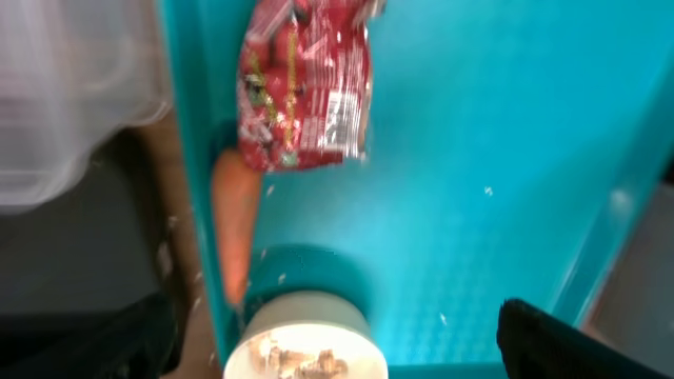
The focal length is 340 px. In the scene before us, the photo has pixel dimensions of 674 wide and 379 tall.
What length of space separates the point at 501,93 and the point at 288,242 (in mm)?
173

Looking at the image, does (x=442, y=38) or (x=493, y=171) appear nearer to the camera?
(x=442, y=38)

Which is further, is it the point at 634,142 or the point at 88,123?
the point at 634,142

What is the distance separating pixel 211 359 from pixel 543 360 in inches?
12.02

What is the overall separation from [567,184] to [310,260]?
0.629 ft

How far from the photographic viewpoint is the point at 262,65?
172 millimetres

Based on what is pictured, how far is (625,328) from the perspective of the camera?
0.917ft

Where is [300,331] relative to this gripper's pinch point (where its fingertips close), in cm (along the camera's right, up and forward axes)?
(-2.8, -7.4, 16.7)

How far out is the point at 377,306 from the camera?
0.932 ft

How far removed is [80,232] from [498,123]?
0.29m

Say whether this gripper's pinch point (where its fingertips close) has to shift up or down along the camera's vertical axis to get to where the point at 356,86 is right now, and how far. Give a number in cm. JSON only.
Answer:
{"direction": "up", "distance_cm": 8.9}

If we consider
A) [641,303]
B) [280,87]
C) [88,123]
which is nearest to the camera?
[280,87]

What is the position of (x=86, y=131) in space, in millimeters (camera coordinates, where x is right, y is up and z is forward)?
(-152, 36, 205)

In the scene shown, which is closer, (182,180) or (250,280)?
(182,180)

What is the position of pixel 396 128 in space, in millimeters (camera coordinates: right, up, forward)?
(37, 39, 214)

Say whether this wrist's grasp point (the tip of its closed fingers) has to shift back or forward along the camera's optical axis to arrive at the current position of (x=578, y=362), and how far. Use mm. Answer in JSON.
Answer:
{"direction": "back", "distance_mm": 30}

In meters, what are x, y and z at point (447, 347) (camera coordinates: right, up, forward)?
(0.100, -0.145, 0.313)

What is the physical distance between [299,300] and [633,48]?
265mm

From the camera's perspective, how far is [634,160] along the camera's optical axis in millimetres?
228

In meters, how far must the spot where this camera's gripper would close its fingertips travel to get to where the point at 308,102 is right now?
0.12

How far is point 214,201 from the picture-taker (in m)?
0.21

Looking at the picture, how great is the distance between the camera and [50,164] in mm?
212

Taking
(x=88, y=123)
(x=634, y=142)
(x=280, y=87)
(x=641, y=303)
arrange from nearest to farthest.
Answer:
(x=280, y=87) < (x=88, y=123) < (x=634, y=142) < (x=641, y=303)

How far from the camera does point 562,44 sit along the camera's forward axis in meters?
0.20

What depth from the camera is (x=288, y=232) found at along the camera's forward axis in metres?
0.25

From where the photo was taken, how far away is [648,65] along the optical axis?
7.99 inches

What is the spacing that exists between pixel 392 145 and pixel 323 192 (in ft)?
0.18
